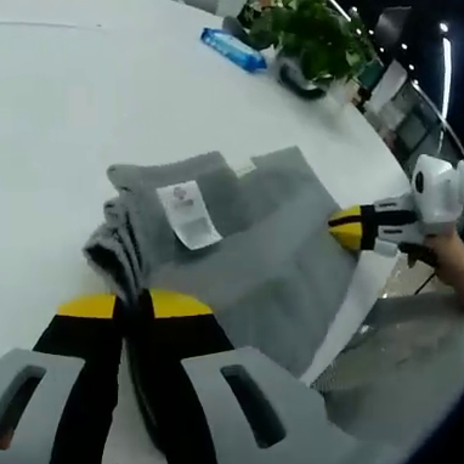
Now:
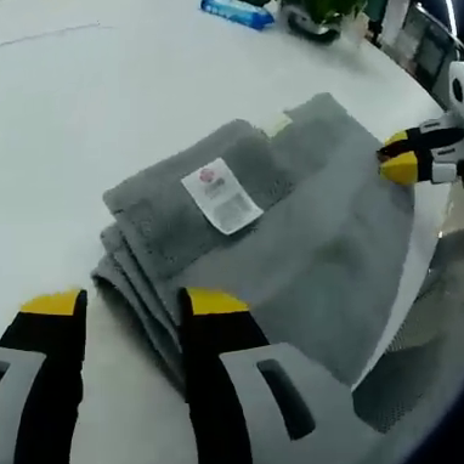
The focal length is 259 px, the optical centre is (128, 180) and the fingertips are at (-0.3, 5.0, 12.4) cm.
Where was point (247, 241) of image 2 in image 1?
[203, 261]
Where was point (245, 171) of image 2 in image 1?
[213, 199]
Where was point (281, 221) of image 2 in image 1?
[235, 251]
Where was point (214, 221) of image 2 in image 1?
[180, 235]
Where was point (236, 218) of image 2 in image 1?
[199, 237]
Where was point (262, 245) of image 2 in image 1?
[216, 267]
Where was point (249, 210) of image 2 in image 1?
[210, 234]
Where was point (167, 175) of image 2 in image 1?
[148, 180]
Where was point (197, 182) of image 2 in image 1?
[170, 196]
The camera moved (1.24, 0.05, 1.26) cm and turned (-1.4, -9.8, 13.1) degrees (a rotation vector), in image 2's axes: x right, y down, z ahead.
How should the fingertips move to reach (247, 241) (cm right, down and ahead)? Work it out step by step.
Match in image 1: (203, 261)
Lens distortion: too large to triangulate
Depth by eye ≈ 13.1 cm
Right of the camera ≈ 6.7 cm
Down from the camera ≈ 3.4 cm
From the fingertips = (right, down, depth) - fingertips = (6.7, 3.4, 13.1) - (-0.3, 5.0, 12.4) = (7.0, -1.6, 0.7) cm
Is that point where the fingertips would close? no
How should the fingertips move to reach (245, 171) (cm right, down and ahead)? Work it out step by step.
Match in image 1: (213, 199)
Lens distortion: too large to triangulate
Depth by eye ≈ 14.7 cm
Right of the camera ≈ 7.2 cm
Down from the camera ≈ -0.5 cm
From the fingertips = (right, down, depth) - fingertips = (7.2, -0.5, 14.7) - (-0.3, 5.0, 12.4) = (7.5, -5.5, 2.3) cm
Is that point where the fingertips would close? no
